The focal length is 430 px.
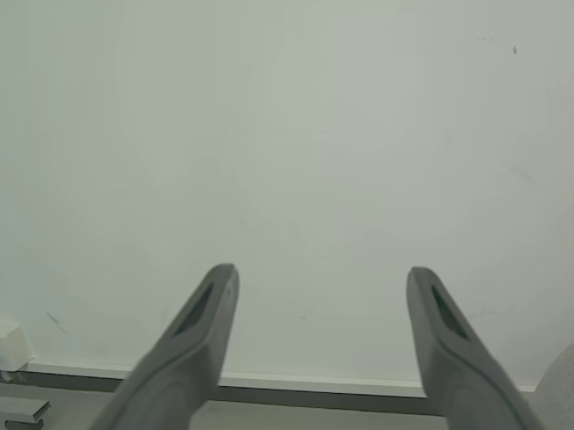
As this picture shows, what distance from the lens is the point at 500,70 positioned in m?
0.539

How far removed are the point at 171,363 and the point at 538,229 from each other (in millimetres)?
632

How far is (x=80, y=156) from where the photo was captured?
30.60 inches

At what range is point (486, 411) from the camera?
0.217 ft

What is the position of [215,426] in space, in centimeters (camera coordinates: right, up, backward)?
(-13.8, -40.3, -80.6)

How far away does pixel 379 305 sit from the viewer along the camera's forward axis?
0.697 m

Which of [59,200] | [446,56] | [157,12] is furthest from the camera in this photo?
[59,200]

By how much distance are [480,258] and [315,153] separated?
0.965ft

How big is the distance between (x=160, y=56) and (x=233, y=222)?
27.0 cm

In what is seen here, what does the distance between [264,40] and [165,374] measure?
60.7cm

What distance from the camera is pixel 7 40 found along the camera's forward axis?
745 mm

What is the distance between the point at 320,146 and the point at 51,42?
0.454 metres

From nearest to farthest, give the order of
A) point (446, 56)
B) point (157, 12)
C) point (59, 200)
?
point (446, 56), point (157, 12), point (59, 200)

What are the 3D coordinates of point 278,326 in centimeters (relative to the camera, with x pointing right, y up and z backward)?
(-1.6, -20.3, -77.2)

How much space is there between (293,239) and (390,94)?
26.8 cm

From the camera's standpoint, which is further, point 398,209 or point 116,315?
point 116,315

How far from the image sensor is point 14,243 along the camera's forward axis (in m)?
0.894

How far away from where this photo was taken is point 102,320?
893 mm

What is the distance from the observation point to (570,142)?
0.538 m

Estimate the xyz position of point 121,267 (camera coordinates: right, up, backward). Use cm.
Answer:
(-30.8, -10.0, -83.2)

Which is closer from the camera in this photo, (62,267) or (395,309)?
(395,309)

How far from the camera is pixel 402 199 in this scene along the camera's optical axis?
63.0 cm

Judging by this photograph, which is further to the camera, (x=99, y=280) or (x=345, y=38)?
(x=99, y=280)
